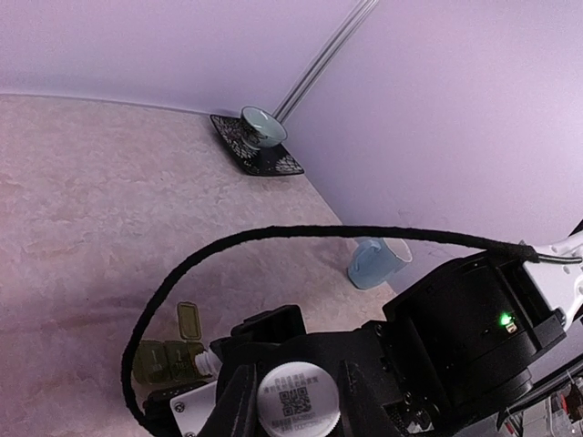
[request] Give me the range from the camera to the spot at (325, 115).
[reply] 85.3 centimetres
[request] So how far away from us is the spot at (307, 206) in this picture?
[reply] 70.8 centimetres
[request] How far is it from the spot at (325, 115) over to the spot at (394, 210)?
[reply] 32.3 centimetres
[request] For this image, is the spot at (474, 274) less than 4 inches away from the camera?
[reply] no
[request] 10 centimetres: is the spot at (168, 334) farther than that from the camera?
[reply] yes
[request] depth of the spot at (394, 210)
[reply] 76.1 centimetres
